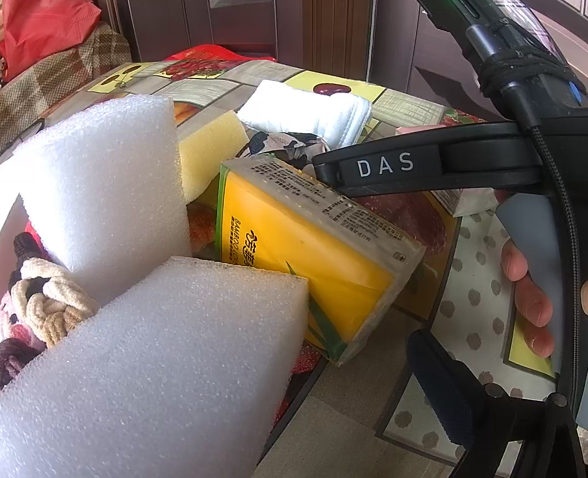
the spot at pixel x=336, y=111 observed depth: 6.4 inches
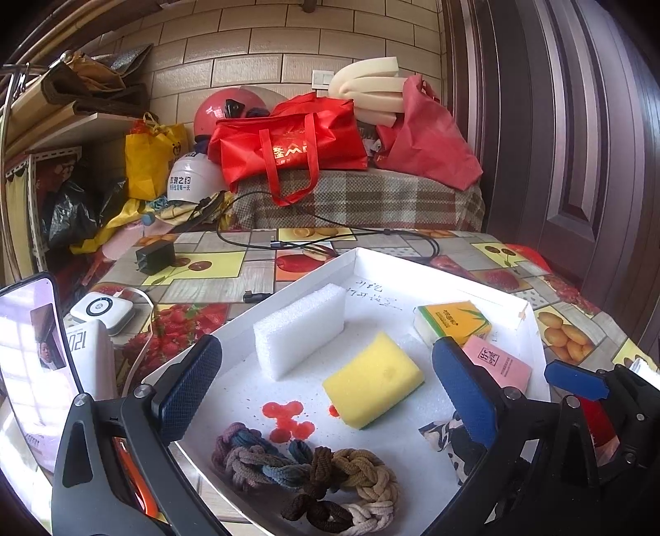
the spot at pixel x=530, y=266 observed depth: 16.3 inches
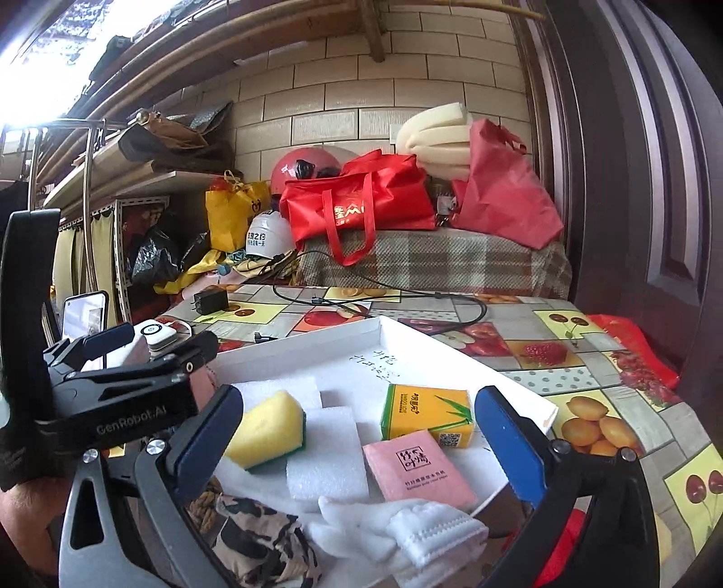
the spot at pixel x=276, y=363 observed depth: 11.7 inches
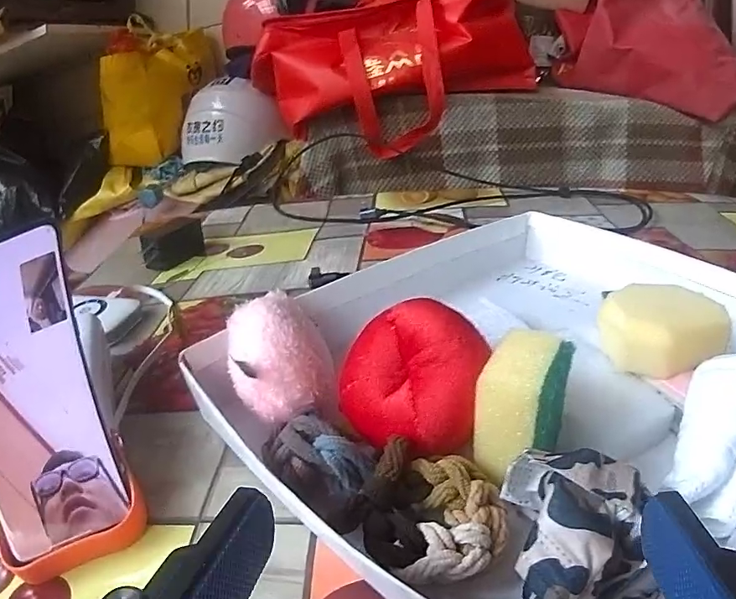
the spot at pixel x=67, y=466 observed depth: 7.7 inches
